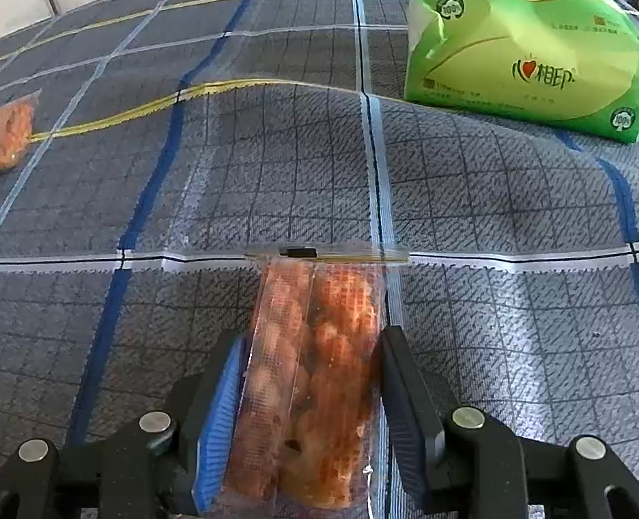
Need depth of the green tissue pack at pixel (527, 51) from the camera. Maybe 16.0 centimetres.
Depth reading at the checked tablecloth at pixel (520, 317)? Maybe 13.0 centimetres.
How much more distant than the point at (476, 112) is the point at (349, 35)? It's 7.3 centimetres farther away.
distance camera the point at (121, 7) It's 39.8 centimetres away.
